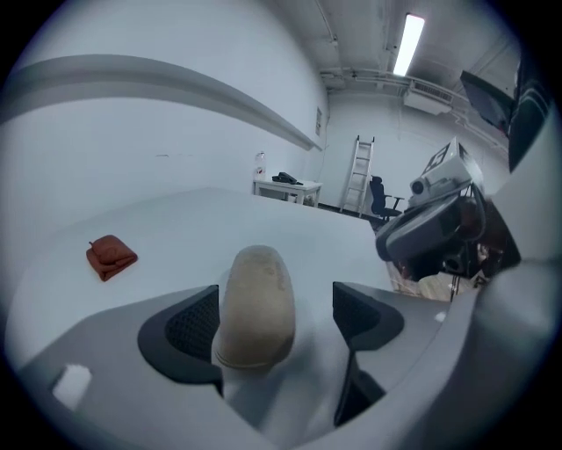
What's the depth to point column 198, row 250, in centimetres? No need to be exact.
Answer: 25 centimetres or so.
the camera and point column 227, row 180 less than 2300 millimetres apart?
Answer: yes
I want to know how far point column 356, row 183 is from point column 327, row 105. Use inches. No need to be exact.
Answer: Close to 83 inches.
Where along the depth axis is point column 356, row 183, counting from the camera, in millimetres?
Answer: 2836 millimetres, roughly.
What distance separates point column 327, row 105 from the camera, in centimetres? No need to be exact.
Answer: 252 centimetres, roughly.
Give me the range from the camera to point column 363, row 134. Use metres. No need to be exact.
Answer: Roughly 2.47 metres from the viewpoint.
